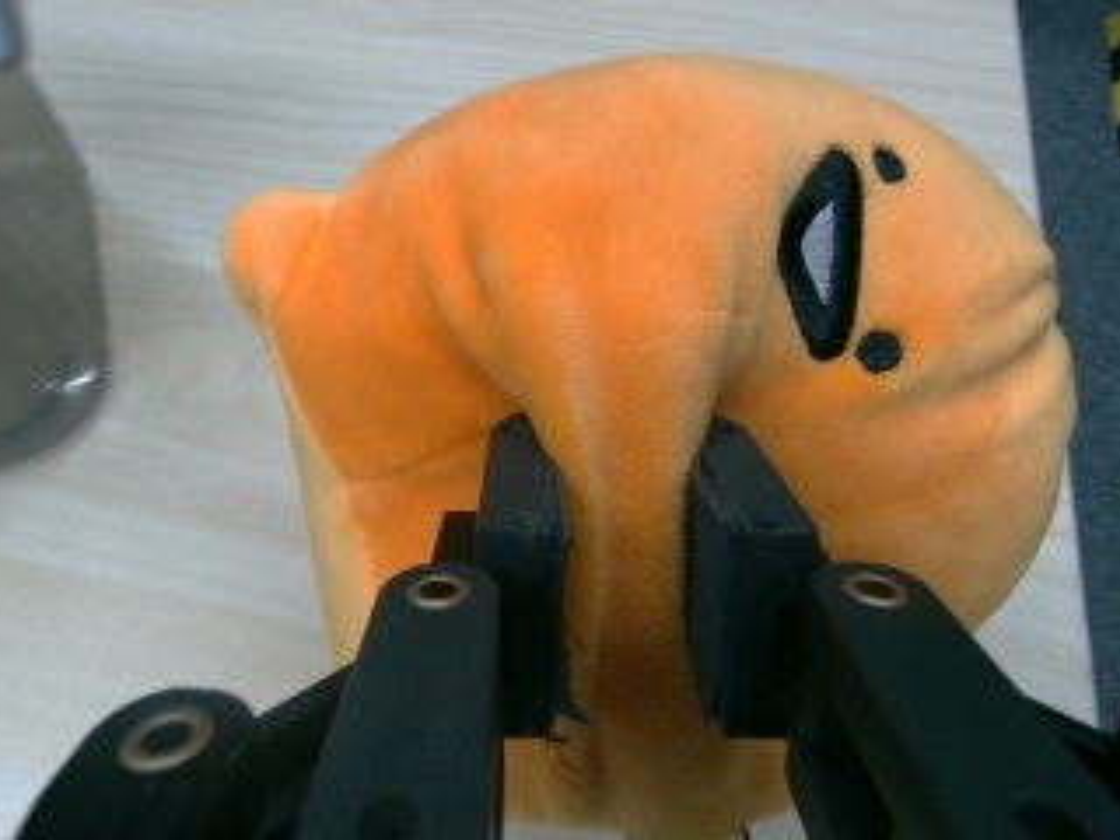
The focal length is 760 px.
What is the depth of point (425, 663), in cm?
6.0
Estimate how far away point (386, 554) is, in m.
0.117
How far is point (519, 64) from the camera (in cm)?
28.0
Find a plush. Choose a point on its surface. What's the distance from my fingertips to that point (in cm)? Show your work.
Where the fingertips would meet: at (605, 463), depth ~ 11.2 cm
Plush: at (673, 239), depth ~ 8.3 cm
Forward = object depth - fingertip depth = 8.3 - 11.2 = -2.9 cm
Right of the fingertips ~ 0.5 cm
Down from the fingertips ~ -2.6 cm
Straight-line distance = sqrt(forward**2 + right**2 + down**2) = sqrt((-2.9)**2 + 0.5**2 + (-2.6)**2) = 3.9 cm
